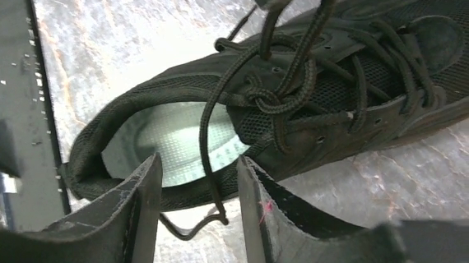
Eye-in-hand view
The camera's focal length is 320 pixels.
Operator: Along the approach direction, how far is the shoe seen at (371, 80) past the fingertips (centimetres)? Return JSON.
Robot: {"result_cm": 3.1}
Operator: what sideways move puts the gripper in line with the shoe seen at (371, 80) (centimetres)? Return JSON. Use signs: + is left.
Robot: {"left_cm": -8.1}
